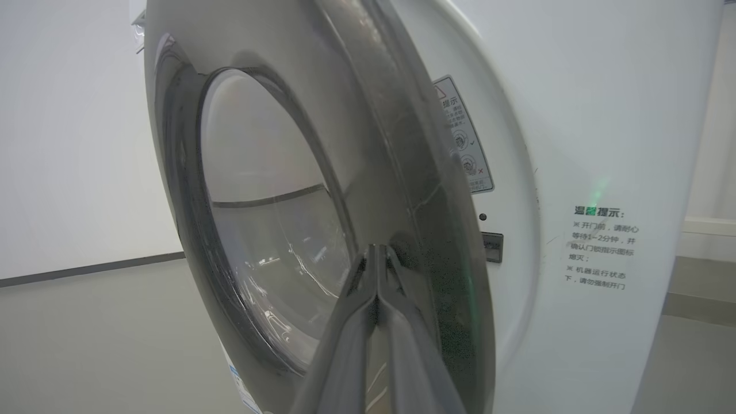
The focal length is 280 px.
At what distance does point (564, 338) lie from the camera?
0.486ft

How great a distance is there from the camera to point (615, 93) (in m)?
0.107

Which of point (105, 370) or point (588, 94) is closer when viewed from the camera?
point (588, 94)

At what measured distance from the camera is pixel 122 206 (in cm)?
130.2

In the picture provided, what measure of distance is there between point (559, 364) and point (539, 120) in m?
0.133

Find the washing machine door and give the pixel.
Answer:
[414, 172]

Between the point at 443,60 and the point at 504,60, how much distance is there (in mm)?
34

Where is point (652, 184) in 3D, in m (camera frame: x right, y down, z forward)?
(0.114, -0.008, 0.108)

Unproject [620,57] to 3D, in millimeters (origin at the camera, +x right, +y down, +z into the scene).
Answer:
(97, -57, 103)

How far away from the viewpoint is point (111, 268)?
1399mm

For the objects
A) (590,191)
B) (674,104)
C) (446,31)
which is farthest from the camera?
(446,31)

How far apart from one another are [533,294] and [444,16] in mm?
161

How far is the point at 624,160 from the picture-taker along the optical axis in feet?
0.366

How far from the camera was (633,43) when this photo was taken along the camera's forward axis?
100 millimetres

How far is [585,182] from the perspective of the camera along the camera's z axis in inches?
4.80

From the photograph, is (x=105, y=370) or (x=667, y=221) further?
(x=105, y=370)

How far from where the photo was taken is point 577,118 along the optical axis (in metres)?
0.117

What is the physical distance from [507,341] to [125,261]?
70.88 inches
